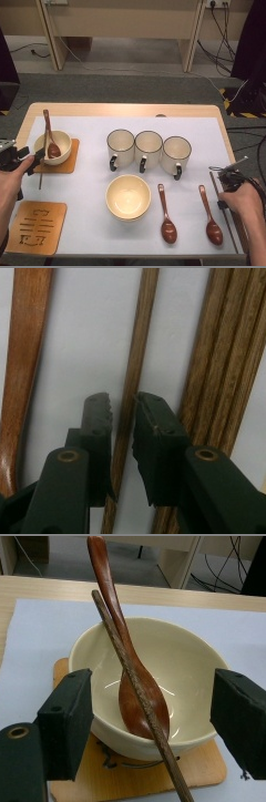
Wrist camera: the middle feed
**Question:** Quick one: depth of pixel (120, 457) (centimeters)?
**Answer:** Approx. 11.7 cm.

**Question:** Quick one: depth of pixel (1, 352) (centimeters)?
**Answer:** Approx. 10.6 cm.

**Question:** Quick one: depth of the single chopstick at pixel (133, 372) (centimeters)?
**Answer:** Approx. 11.2 cm.

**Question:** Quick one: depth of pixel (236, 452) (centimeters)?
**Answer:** Approx. 12.2 cm.

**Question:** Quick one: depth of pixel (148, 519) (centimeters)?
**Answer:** Approx. 12.7 cm.

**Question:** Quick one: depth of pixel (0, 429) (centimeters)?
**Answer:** Approx. 10.8 cm.

